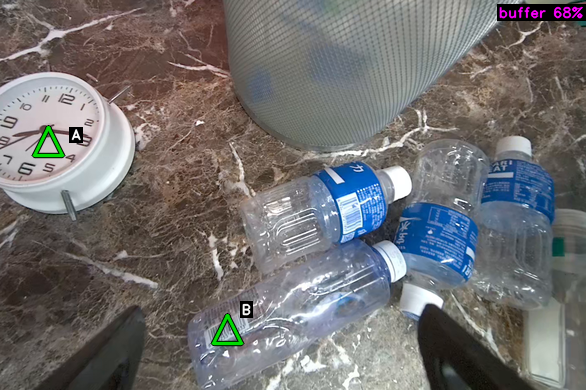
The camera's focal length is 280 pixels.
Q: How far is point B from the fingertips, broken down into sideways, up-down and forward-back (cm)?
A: Left by 3.4 cm, down by 9.7 cm, forward by 6.2 cm
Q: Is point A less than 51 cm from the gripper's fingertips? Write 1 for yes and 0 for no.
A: 1
